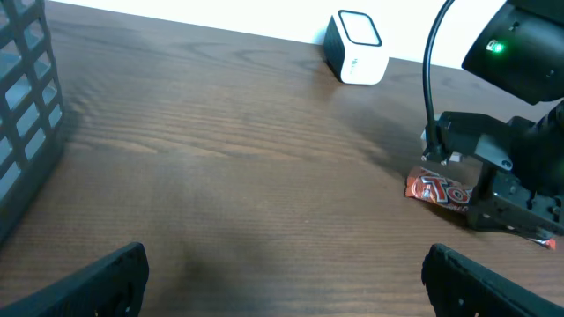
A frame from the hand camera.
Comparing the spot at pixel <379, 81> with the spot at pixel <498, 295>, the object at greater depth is the spot at pixel <379, 81>.
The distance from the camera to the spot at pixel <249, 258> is 0.241 meters.
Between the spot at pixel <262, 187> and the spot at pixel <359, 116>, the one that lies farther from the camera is the spot at pixel <359, 116>.
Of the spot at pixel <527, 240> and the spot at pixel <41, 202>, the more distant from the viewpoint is the spot at pixel <527, 240>.
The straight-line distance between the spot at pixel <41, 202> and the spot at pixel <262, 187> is 0.190 meters.
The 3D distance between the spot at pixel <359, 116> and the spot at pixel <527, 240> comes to 0.255 meters.
